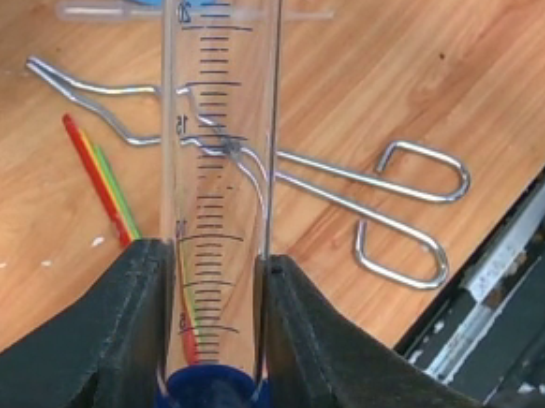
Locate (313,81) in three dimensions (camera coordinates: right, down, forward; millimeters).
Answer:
(22, -68, 405)

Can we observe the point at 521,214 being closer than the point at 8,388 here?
No

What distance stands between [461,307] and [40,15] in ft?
0.890

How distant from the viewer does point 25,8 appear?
1.288 ft

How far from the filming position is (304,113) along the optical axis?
396mm

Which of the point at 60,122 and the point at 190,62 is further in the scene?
the point at 60,122

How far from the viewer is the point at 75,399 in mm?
71

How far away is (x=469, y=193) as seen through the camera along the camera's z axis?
0.394 meters

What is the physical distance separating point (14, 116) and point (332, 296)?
18.6cm

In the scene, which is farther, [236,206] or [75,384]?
[236,206]

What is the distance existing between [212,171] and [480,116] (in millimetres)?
307

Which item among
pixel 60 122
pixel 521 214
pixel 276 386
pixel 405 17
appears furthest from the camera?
pixel 405 17

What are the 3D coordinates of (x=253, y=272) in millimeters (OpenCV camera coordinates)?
(-4, 13, 140)

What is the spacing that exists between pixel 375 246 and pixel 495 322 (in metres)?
0.069

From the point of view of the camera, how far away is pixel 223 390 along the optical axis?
0.438 feet

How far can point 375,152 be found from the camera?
0.394 m

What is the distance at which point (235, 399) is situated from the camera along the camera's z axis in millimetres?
133

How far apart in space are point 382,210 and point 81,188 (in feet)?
0.504

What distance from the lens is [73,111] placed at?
1.229 feet

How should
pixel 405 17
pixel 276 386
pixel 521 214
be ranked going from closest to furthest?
1. pixel 276 386
2. pixel 521 214
3. pixel 405 17

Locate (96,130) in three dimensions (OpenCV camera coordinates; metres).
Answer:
(-0.091, -0.038, 0.373)

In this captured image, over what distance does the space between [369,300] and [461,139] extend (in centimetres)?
10.8

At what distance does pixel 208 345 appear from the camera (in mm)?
136
